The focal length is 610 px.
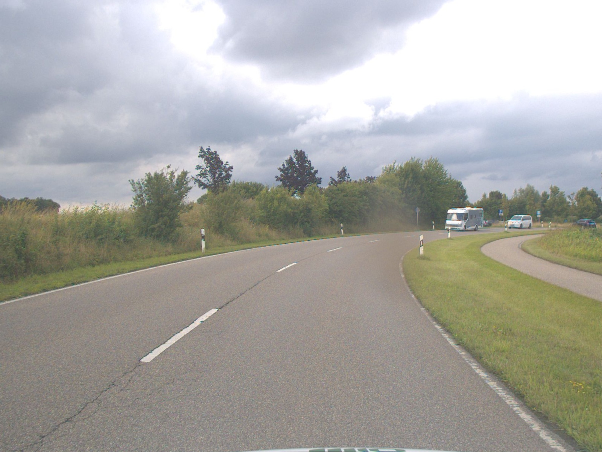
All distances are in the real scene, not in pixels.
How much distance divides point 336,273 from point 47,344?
11.2 m

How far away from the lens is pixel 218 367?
6403 mm

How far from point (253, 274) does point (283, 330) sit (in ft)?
27.9

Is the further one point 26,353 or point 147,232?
point 147,232

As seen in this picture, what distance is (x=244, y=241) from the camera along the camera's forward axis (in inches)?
1439

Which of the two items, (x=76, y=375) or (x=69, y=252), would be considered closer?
(x=76, y=375)

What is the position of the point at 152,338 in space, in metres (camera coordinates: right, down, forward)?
(-1.90, 1.37, 7.86)

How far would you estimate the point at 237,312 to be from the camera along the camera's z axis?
10312 mm

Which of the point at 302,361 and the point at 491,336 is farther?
the point at 491,336

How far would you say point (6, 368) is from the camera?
6232 mm

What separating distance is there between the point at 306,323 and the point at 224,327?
1.20m

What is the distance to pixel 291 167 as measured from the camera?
230 ft

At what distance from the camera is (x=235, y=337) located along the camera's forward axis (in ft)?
26.6

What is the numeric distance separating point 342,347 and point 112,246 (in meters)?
16.5

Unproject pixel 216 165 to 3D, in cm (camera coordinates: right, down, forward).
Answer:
(-693, -468, 5005)

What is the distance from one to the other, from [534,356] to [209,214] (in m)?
30.7

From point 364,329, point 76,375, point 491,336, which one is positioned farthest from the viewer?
point 364,329

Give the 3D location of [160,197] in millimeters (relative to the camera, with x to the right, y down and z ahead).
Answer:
(-6676, -1309, 29280)

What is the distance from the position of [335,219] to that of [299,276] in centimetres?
3790

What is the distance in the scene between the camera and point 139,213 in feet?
95.7

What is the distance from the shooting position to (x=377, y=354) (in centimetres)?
707

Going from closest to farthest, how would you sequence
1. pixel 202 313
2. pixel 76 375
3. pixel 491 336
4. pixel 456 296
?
pixel 76 375 → pixel 491 336 → pixel 202 313 → pixel 456 296

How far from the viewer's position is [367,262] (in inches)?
887
